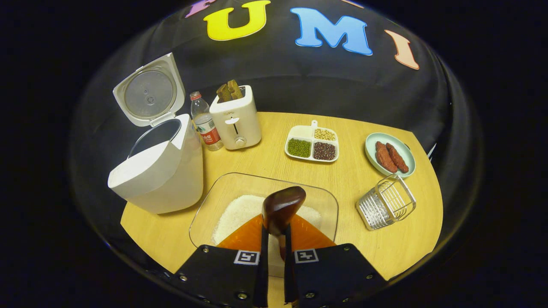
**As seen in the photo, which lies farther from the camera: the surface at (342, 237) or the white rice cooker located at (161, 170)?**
The surface at (342, 237)

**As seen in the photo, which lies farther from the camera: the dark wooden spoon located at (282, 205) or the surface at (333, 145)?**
The surface at (333, 145)

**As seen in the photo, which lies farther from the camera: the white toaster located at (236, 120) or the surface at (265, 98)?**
The surface at (265, 98)

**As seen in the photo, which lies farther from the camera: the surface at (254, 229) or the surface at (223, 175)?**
The surface at (223, 175)

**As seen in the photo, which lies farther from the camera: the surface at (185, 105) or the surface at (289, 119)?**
The surface at (185, 105)

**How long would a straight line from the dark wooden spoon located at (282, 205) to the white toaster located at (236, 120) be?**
30.3 cm

